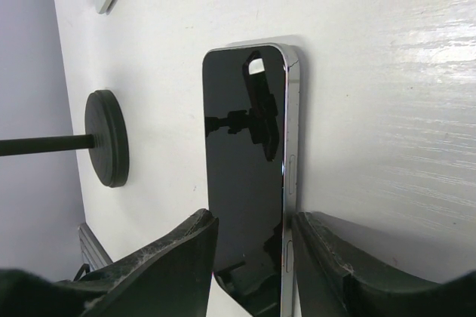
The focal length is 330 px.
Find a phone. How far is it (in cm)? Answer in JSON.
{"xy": [252, 72], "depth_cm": 15.1}
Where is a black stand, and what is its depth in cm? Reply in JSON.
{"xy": [103, 140], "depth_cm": 35.2}
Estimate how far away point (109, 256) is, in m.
0.509
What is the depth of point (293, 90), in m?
0.138
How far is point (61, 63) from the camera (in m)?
0.590
